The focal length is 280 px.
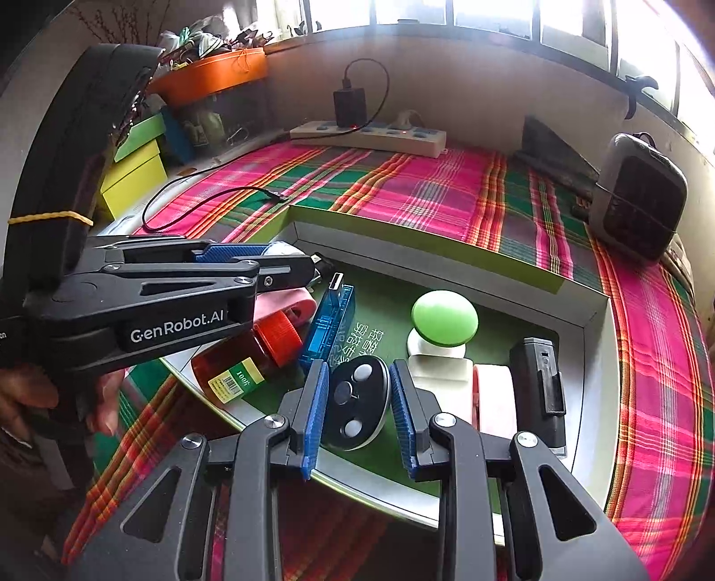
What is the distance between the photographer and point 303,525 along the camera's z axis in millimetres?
95

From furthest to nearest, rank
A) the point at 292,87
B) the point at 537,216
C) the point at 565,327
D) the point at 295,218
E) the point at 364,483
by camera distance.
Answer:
1. the point at 292,87
2. the point at 537,216
3. the point at 295,218
4. the point at 565,327
5. the point at 364,483

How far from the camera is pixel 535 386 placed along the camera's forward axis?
0.108 meters

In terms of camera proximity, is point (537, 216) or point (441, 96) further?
point (441, 96)

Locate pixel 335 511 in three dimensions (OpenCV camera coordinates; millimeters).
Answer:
(-10, 99, 100)

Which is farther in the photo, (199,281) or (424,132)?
(424,132)

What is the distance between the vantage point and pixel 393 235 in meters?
0.178

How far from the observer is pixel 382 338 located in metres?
0.159

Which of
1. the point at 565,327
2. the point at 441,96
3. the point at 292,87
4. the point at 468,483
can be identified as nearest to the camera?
the point at 468,483

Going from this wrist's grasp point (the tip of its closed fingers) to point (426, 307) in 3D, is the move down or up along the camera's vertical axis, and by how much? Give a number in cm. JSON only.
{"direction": "up", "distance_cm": 3.3}

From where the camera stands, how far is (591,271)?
18.6 centimetres

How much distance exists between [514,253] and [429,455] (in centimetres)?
19.6

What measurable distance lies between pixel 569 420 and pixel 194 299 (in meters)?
0.188

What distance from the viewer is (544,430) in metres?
0.094

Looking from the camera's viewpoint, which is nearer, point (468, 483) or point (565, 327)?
point (468, 483)

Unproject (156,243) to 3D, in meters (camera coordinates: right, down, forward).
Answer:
(-0.108, -0.031, 0.118)

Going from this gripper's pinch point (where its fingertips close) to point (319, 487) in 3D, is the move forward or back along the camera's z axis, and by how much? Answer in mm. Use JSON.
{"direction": "back", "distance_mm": 21}

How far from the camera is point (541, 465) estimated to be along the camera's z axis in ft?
0.170

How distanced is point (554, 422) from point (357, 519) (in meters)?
0.103

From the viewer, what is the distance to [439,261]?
17.3cm

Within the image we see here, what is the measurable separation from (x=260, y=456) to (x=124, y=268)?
80 mm

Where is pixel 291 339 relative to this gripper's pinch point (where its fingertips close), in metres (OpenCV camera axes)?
(-0.033, -0.017, 0.004)

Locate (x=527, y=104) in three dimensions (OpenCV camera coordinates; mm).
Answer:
(268, -305, 283)

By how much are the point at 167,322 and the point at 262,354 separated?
64 millimetres

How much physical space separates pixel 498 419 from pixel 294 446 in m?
0.085

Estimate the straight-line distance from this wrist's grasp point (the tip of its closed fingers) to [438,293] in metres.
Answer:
0.058

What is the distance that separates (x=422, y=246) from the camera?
0.173m
